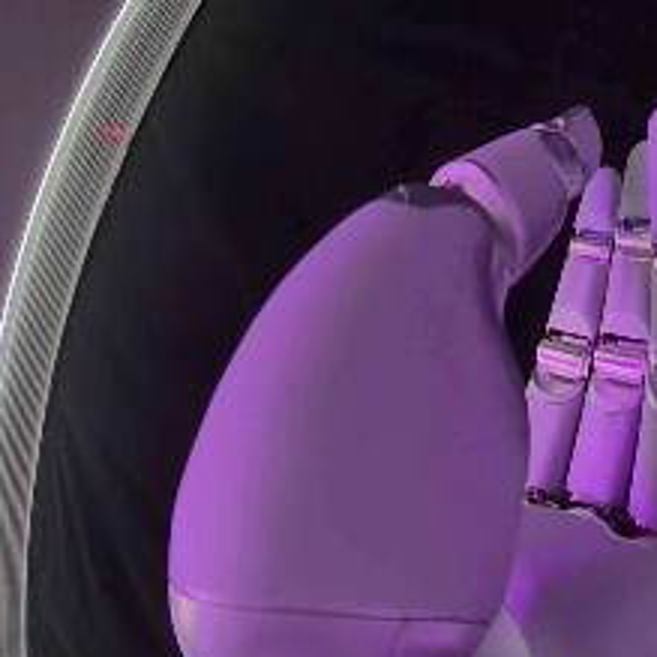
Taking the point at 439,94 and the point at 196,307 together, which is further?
the point at 196,307

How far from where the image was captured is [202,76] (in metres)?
1.13

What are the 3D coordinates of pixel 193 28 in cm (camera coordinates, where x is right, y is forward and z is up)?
(-53.6, 128.4, 79.9)

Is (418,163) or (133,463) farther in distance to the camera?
(133,463)

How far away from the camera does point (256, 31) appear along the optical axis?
3.370ft

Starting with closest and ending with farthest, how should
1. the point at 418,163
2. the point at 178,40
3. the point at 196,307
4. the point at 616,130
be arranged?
1. the point at 616,130
2. the point at 418,163
3. the point at 196,307
4. the point at 178,40

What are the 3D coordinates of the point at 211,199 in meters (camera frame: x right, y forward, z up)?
(-0.281, 0.937, 0.228)

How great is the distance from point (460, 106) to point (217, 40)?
89.3 cm

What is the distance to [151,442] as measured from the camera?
90.7 centimetres

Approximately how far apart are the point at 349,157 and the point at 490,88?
27.3 centimetres

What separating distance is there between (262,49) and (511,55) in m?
0.68

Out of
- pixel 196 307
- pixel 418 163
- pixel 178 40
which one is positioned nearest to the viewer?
pixel 418 163

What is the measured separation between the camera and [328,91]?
31.20 inches

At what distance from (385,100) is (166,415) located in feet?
2.27

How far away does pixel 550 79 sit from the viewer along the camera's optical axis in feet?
1.68

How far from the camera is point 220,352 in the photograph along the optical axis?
2.687 feet

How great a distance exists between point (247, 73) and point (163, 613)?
101.9cm

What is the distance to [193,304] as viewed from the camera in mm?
896

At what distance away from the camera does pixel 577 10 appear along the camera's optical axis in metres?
0.50

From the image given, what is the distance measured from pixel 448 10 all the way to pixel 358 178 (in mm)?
324

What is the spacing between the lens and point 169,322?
935 mm

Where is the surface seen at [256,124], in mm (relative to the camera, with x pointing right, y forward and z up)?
(-184, 908, 365)
